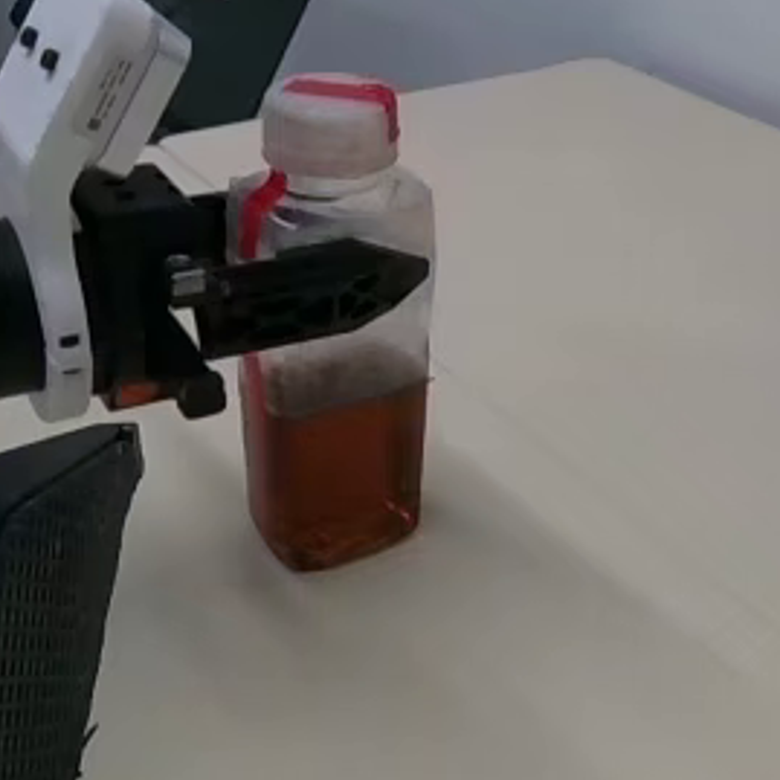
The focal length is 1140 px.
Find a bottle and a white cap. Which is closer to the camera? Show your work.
Bottle: pixel (337, 407), depth ≈ 34.6 cm
White cap: pixel (329, 126), depth ≈ 29.5 cm
Depths: 29.5 < 34.6
Answer: white cap
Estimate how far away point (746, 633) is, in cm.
35.3
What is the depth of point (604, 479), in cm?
41.8
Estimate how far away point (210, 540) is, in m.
0.382
